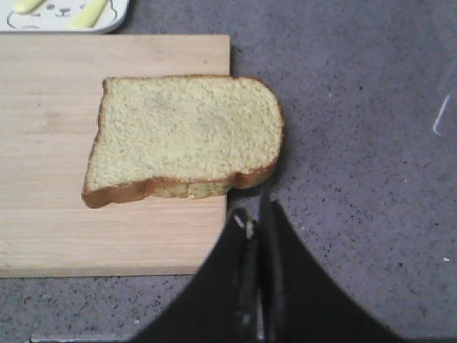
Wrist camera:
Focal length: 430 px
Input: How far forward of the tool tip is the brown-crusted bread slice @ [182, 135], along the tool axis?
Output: 20.2 cm
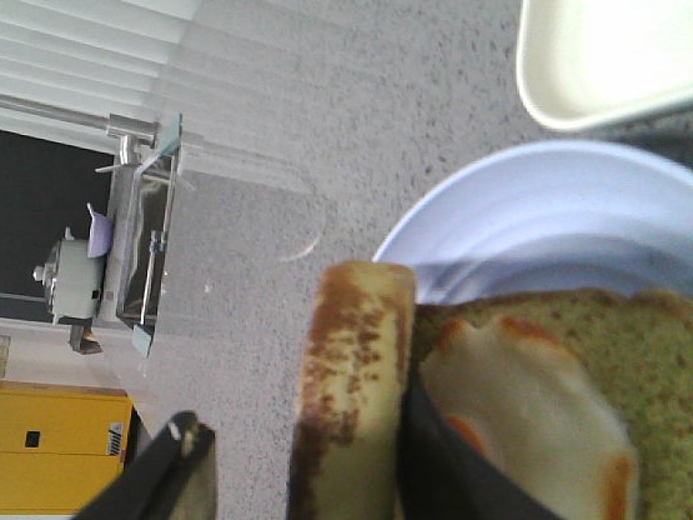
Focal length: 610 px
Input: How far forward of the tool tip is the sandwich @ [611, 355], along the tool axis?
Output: 3.8 cm
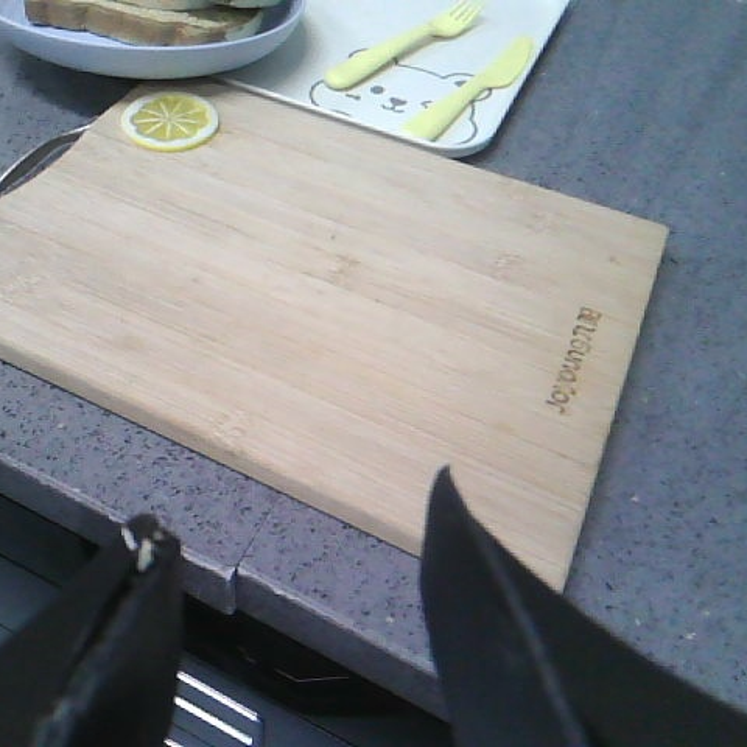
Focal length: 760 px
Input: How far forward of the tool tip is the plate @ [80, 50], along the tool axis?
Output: 39.3 cm
